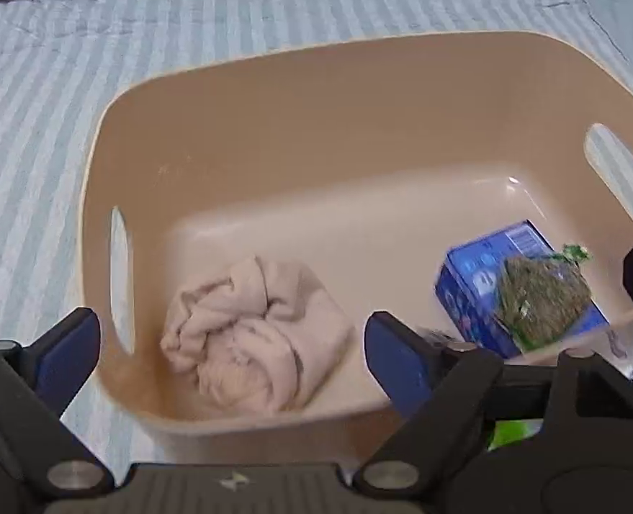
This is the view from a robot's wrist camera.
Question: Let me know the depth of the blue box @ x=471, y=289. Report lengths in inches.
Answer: 11.2 in

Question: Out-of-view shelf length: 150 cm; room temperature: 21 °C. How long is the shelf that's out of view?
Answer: The out-of-view shelf is 150 cm long.

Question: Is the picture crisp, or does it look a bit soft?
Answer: It looks a bit soft, with fine details slightly blurred.

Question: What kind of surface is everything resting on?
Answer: A striped, light-coloured fabric

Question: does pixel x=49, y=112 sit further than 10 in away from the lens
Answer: Yes

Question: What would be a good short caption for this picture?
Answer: Gripper over a basket of items

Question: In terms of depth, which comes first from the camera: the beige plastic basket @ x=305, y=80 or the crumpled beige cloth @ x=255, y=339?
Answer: The crumpled beige cloth

